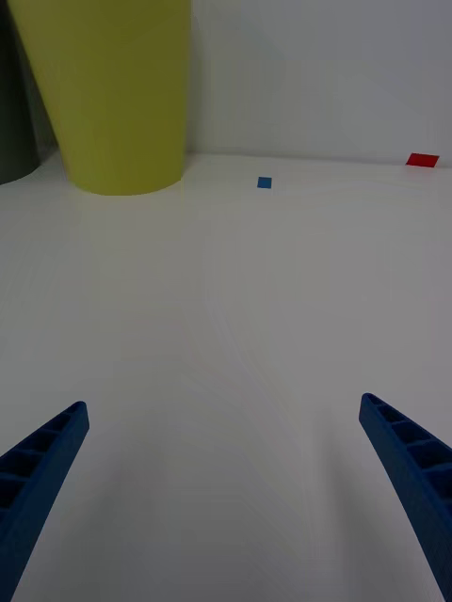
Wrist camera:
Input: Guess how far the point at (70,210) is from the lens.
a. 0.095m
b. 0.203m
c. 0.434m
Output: c. 0.434m
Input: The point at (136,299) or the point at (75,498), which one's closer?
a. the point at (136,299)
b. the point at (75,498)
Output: b. the point at (75,498)
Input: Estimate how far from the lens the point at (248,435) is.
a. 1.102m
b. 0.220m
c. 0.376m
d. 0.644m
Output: b. 0.220m
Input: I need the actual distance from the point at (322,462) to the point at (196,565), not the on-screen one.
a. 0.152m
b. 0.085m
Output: b. 0.085m
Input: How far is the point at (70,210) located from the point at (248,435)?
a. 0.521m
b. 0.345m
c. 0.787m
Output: b. 0.345m
